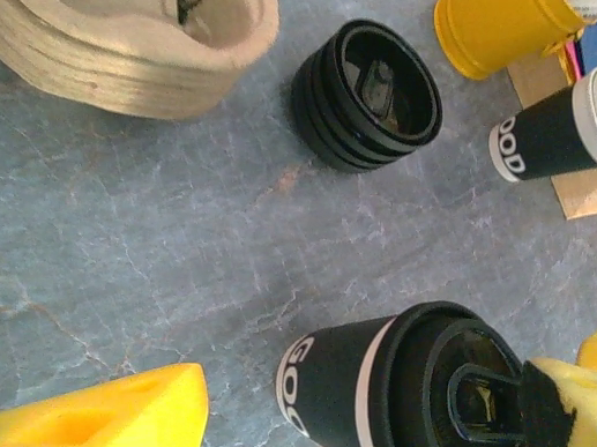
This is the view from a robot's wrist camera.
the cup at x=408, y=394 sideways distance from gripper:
0.02 meters right.
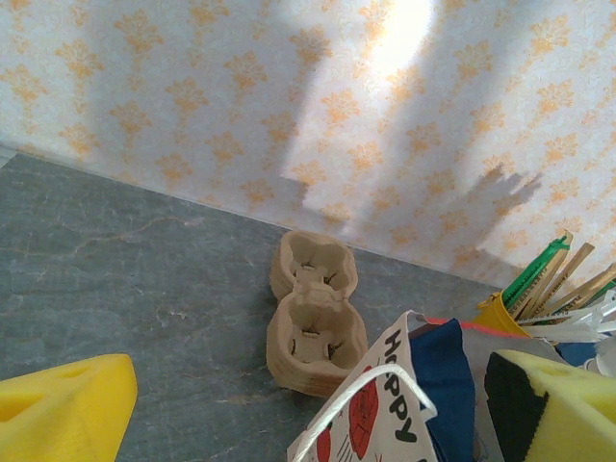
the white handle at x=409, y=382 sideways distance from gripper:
0.05 meters right.
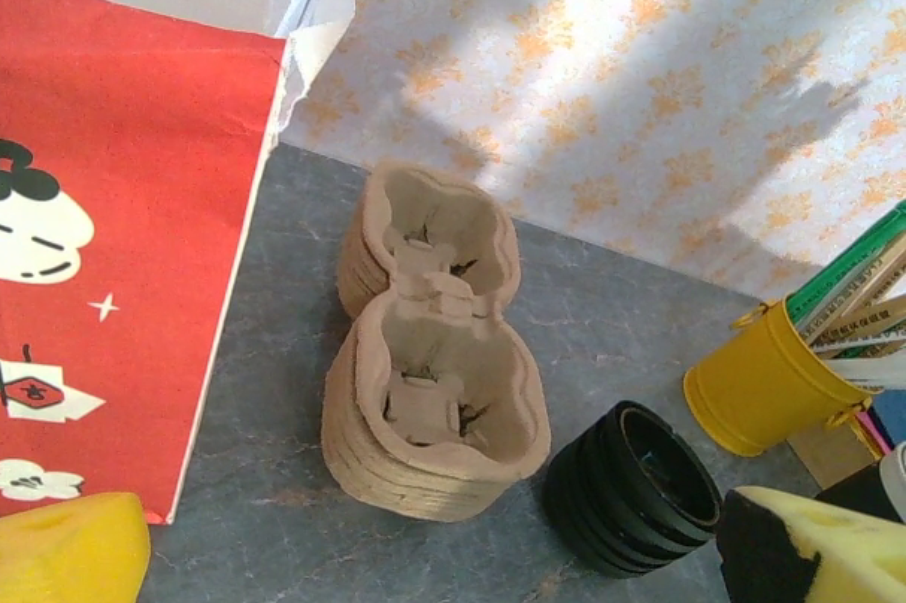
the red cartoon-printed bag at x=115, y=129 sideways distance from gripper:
0.06 meters left.
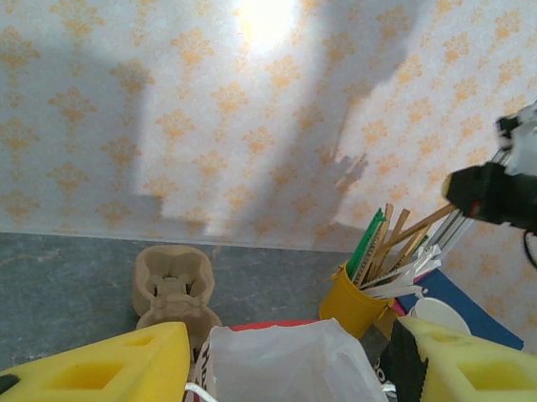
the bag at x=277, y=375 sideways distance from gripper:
0.01 meters left.
